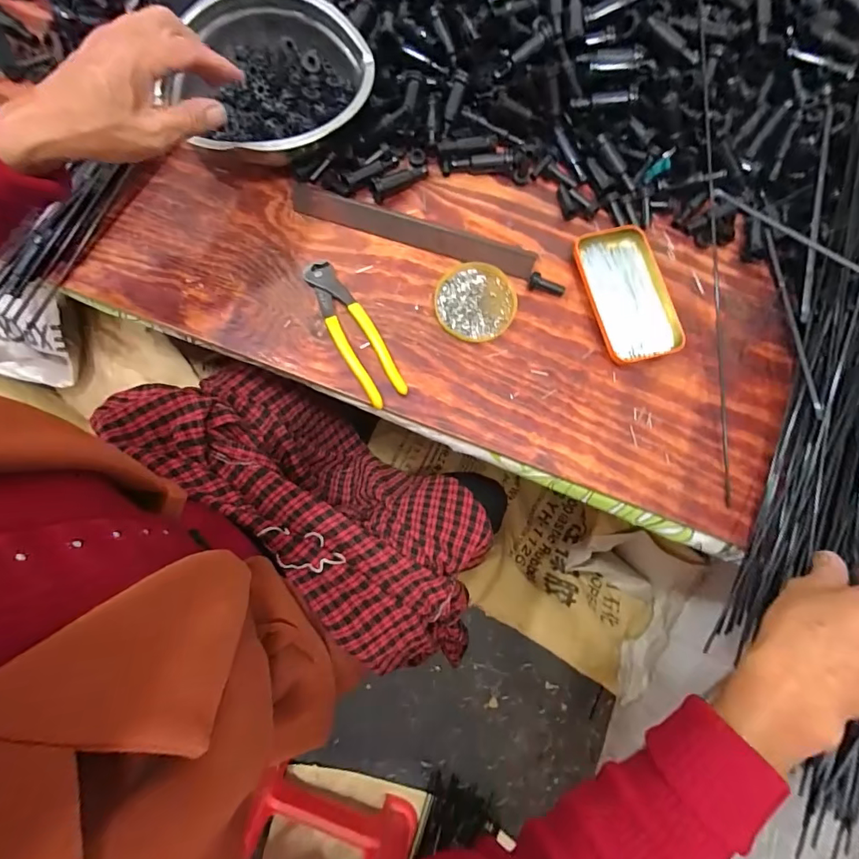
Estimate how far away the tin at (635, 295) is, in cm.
46.4
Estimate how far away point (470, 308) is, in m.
0.465
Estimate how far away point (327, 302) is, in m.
0.452
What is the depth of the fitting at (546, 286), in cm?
46.9
